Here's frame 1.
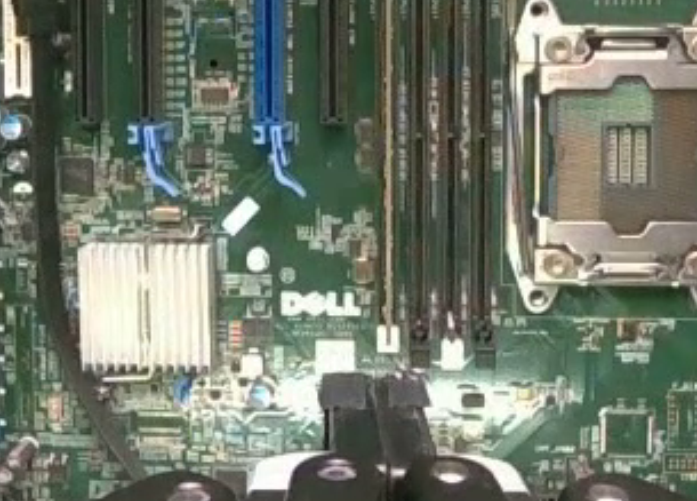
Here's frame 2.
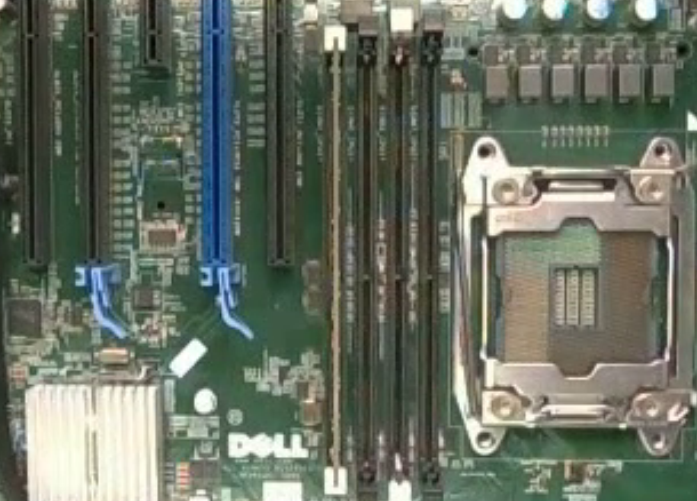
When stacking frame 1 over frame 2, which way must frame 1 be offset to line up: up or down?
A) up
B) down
B
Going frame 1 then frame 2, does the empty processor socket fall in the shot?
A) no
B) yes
B
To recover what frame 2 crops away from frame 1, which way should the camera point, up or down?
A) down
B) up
A
